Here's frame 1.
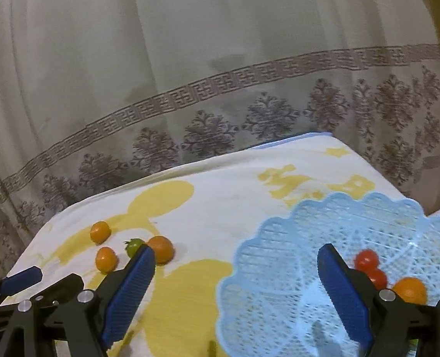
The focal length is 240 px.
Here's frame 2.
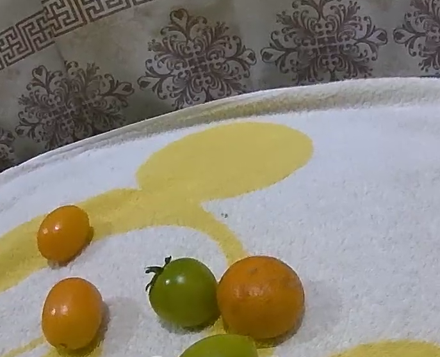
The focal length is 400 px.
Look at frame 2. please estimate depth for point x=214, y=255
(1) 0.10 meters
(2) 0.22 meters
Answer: 2
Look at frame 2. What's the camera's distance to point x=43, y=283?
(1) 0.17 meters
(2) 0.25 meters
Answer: 2
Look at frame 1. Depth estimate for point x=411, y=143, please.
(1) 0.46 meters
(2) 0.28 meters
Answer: 1
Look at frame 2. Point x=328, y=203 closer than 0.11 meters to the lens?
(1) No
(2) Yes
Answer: 1
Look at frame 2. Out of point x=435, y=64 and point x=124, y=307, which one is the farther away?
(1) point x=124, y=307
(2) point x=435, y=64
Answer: 2
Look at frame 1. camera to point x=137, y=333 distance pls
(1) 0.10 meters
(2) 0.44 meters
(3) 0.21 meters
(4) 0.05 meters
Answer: 3
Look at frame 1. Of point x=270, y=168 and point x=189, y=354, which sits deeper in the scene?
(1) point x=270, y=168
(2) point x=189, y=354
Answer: 1
